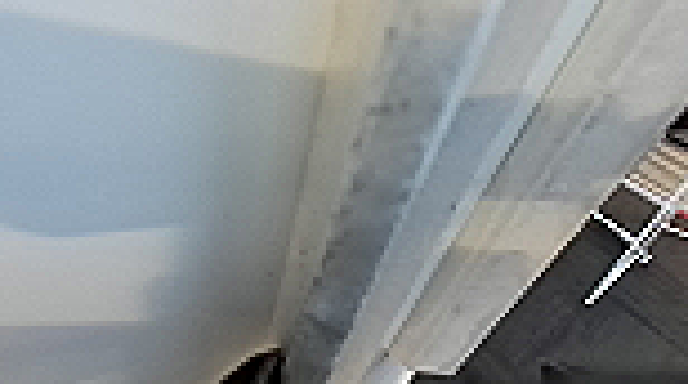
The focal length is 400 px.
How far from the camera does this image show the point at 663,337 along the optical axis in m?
1.504

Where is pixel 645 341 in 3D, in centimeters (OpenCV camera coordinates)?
(109.5, 54.4, 146.4)

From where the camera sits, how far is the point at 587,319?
1488mm

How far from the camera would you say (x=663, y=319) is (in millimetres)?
1579

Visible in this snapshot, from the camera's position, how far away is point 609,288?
1.662 m

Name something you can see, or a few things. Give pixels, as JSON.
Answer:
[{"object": "thin white bar", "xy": [645, 238]}]

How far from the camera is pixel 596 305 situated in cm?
155.5

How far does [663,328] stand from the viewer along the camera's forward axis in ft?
5.062

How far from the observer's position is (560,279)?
1.628 m

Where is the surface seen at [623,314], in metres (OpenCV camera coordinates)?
(1.075, 0.474, 1.553)

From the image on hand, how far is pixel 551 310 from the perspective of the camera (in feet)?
4.866
